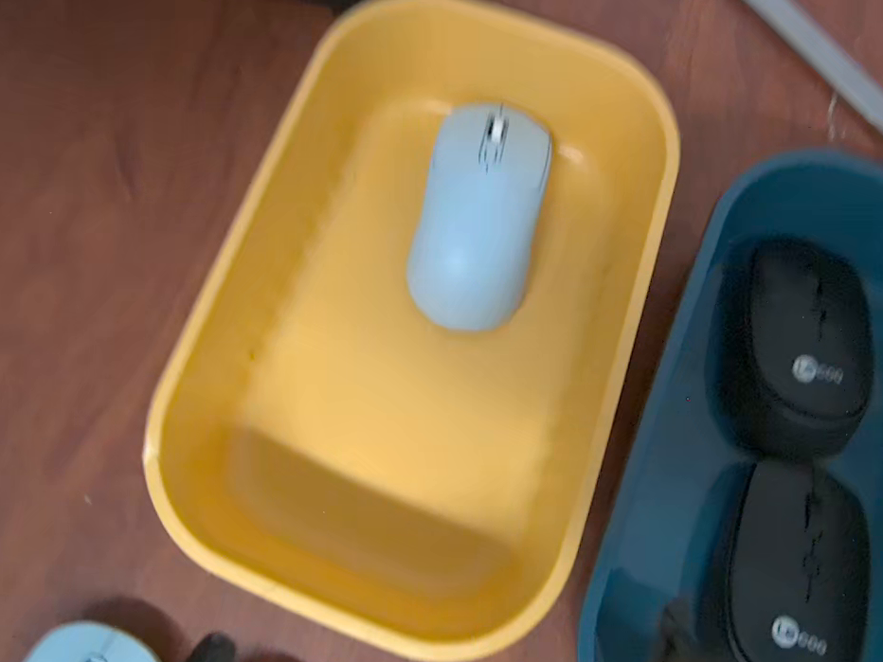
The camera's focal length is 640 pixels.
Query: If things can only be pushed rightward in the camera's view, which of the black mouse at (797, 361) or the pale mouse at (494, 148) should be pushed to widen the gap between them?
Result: the black mouse
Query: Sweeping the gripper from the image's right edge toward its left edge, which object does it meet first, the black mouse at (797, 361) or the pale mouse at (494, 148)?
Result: the black mouse
